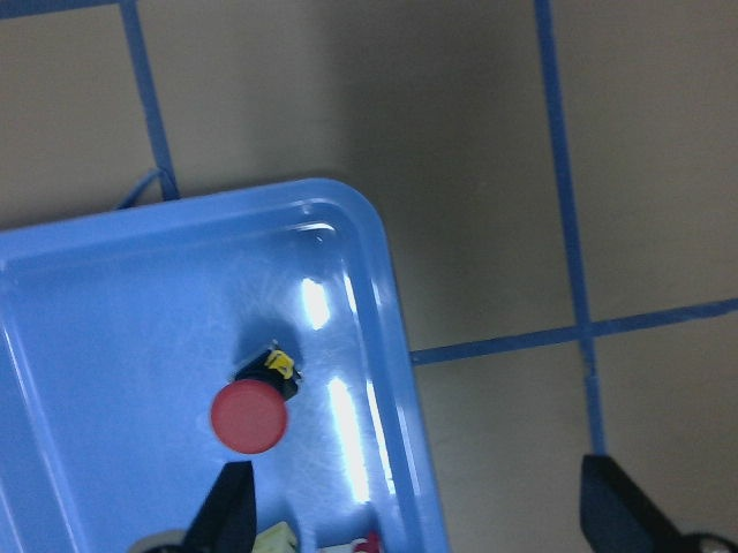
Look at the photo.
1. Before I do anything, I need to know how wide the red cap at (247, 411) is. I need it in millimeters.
38
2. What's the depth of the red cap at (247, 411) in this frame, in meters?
0.269
